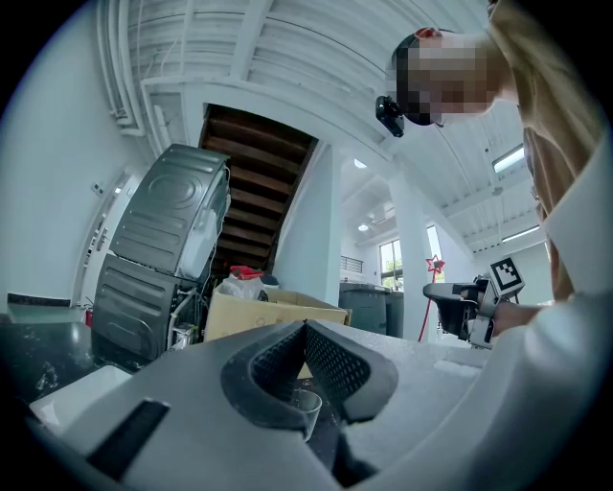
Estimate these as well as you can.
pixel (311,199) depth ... 1.54 meters
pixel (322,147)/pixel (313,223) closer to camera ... Pixel (313,223)
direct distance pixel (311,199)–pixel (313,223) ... 0.38 meters
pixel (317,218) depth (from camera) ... 1.26 meters
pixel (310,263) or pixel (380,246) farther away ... Pixel (380,246)
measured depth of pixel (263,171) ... 1.66 meters
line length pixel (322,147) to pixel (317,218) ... 1.04 meters
